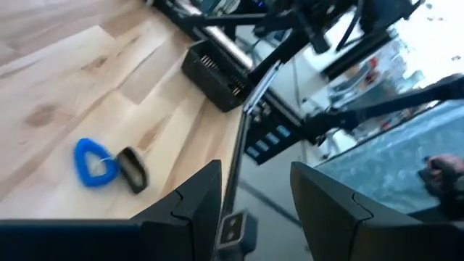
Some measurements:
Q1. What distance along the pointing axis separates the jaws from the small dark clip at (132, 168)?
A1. Approx. 150 millimeters

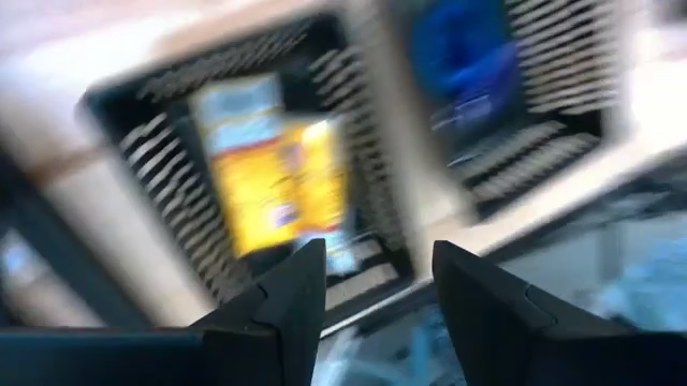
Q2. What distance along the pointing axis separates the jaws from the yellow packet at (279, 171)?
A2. Approx. 87 millimeters

